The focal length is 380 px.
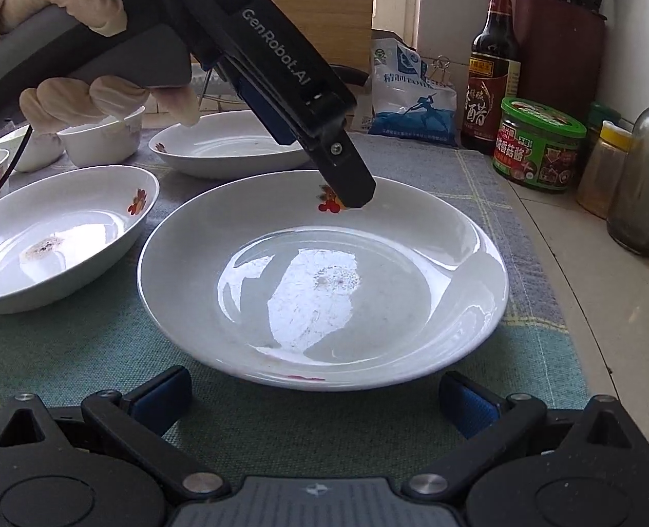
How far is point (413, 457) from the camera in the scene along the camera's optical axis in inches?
5.00

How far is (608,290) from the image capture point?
236 mm

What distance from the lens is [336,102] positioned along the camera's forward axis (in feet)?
0.401

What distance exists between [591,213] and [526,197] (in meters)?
0.084

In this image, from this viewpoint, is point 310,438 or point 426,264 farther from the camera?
point 426,264

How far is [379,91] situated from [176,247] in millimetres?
374

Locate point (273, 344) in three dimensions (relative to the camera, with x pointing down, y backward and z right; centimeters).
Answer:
(3.6, -16.6, -2.3)

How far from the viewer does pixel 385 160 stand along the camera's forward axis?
15.44 inches

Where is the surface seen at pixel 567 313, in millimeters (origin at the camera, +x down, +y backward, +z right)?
(30, -214, 160)

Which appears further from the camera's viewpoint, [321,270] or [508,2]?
[508,2]

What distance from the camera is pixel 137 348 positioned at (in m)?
0.169

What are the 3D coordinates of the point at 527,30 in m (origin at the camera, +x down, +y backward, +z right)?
(-0.297, -0.366, 0.254)

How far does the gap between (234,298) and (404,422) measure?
10.3 centimetres

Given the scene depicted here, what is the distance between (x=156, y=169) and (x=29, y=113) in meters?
0.258

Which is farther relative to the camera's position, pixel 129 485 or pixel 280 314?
pixel 280 314

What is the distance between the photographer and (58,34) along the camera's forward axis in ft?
0.338

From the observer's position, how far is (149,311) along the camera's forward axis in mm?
132

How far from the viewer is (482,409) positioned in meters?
0.098

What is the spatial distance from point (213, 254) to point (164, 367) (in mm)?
74

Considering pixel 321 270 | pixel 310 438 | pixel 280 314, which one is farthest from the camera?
pixel 321 270

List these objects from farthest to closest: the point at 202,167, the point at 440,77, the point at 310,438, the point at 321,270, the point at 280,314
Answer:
1. the point at 440,77
2. the point at 202,167
3. the point at 321,270
4. the point at 280,314
5. the point at 310,438

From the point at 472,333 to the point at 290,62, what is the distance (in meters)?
0.115

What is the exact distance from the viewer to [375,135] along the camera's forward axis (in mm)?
466
